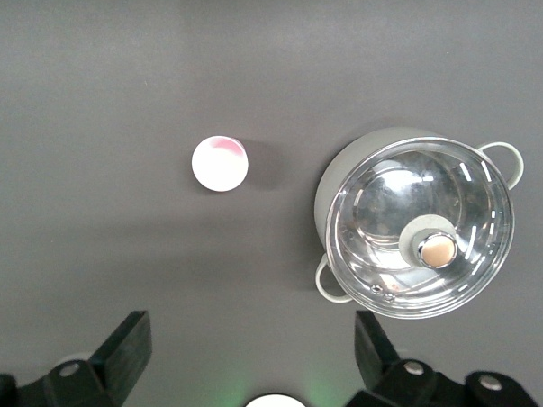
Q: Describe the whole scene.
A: A white pot with a clear lid and two loop handles sits on a plain grey surface, with a small round white object with a pink tint to its left. Two black gripper fingers reach in from the bottom edge, and part of another round white object shows between them.
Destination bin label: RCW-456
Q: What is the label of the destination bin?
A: The destination bin label is RCW-456.
Q: Do you think the pink cup @ [219, 163] or the lid @ [420, 227] is closer to the camera?
A: the lid
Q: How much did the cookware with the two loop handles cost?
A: I can't tell its price from the photo.
